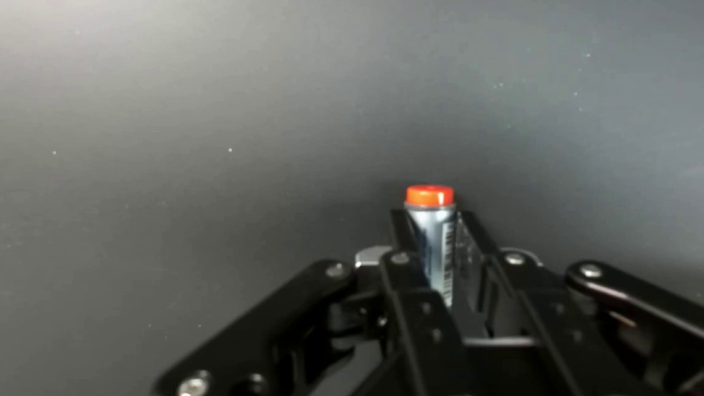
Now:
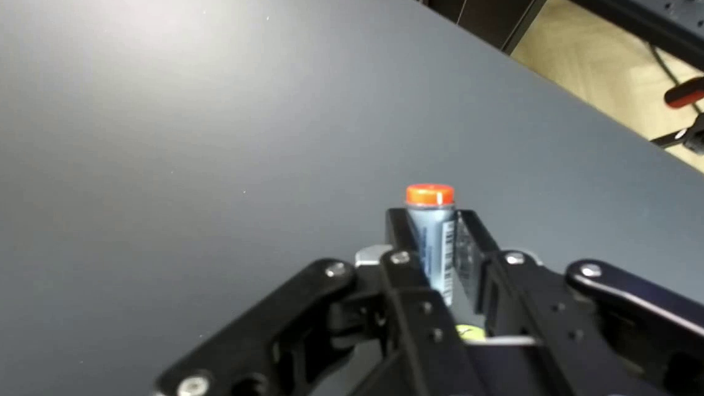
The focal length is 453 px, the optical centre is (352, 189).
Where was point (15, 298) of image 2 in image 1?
out of view
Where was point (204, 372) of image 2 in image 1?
on the gripper
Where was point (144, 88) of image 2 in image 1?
out of view
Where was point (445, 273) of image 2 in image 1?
moved
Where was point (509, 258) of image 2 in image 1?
on the gripper
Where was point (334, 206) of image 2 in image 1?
[438, 124]
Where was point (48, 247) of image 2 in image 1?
out of view
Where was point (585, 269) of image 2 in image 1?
on the gripper
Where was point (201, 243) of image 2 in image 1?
[176, 283]
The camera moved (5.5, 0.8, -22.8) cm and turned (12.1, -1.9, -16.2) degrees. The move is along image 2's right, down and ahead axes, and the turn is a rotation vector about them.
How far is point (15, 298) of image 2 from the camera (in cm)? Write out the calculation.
Same point in image 1: out of view, so can't triangulate
Estimated depth ≈ 41.3 cm
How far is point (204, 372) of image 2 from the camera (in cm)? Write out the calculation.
Same point in image 1: it moves with the camera, so can't triangulate
Estimated depth ≈ 8.5 cm
